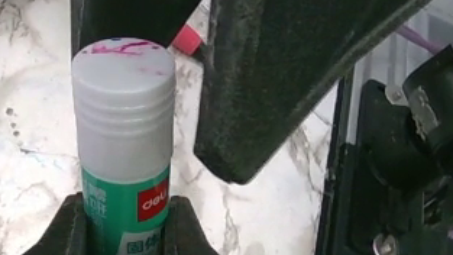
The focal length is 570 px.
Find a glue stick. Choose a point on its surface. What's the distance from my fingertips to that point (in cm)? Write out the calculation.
Where the fingertips would meet: at (132, 211), depth ≈ 14.9 cm
Glue stick: at (122, 74), depth ≈ 10.3 cm
Forward = object depth − fingertip depth = 10.3 − 14.9 = -4.6 cm
Right of the fingertips ≈ 0.0 cm
Down from the fingertips ≈ -3.0 cm
Distance = √(forward² + right² + down²) = √((-4.6)² + 0.0² + (-3.0)²) = 5.5 cm
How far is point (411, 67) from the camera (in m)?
0.632
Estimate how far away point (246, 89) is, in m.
0.088
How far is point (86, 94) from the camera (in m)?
0.102
